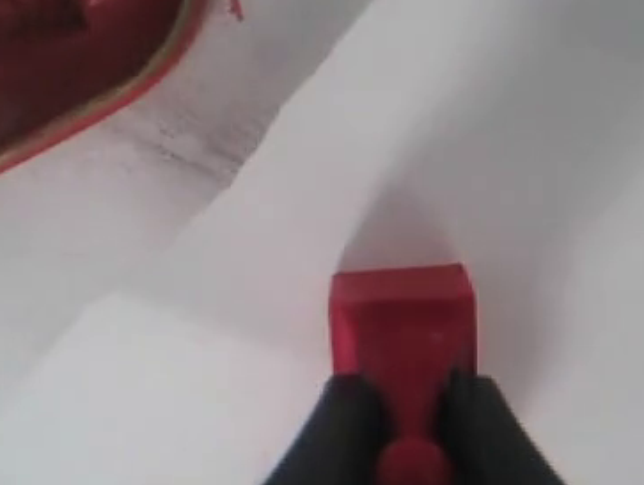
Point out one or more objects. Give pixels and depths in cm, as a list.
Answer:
- small red stamp (401,320): 11.7 cm

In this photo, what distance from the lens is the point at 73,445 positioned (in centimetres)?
17.5

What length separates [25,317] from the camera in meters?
0.171

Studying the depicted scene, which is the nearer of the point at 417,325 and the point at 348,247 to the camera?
the point at 417,325

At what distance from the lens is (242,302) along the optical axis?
169 mm

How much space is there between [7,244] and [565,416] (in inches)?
4.39

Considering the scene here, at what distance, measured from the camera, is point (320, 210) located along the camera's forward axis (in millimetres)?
166

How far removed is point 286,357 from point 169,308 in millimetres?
24

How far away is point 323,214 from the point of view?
0.166m

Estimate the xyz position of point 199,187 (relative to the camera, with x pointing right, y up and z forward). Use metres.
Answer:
(-0.023, 0.010, 0.166)

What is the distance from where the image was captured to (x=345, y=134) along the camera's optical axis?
6.45 inches

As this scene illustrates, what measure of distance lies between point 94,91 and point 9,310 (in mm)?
51

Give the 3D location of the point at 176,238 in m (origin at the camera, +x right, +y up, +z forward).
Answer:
(-0.027, 0.001, 0.168)

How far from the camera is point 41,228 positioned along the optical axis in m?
0.169

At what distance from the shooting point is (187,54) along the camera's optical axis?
0.534 feet

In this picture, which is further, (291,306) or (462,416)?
(291,306)
